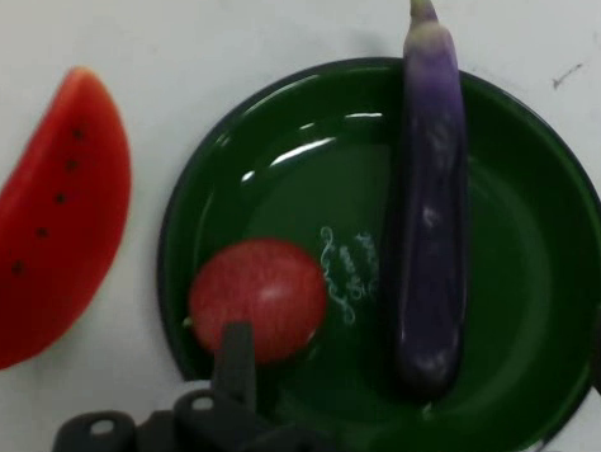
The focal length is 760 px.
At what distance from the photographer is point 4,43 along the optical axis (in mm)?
452

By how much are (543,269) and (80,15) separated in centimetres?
29.9

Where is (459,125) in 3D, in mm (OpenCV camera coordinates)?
(75, -48, 365)

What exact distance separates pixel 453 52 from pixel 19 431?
0.281m

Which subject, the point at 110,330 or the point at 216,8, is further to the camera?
the point at 216,8

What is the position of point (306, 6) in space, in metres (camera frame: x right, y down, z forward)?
(0.003, -0.128, 0.455)

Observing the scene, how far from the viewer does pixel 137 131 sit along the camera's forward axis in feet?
1.407

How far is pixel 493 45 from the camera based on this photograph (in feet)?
1.447

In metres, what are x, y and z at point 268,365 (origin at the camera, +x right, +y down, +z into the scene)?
(-0.016, 0.069, 0.376)

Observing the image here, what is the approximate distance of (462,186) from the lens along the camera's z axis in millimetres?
361

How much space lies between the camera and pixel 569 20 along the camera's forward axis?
1.460 feet

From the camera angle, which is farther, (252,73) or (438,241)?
(252,73)

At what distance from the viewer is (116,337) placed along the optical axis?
0.388m

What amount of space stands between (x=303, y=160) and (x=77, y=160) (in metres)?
0.120

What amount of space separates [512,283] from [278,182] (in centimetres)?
13.2

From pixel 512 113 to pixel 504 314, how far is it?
0.101m

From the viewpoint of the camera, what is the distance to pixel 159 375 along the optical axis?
0.380 metres

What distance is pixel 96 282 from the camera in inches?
15.34

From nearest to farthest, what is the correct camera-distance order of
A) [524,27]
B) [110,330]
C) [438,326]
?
[438,326] < [110,330] < [524,27]

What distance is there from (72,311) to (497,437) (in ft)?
0.693

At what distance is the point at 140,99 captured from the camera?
0.436 m

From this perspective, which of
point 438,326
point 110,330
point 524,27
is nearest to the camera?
point 438,326
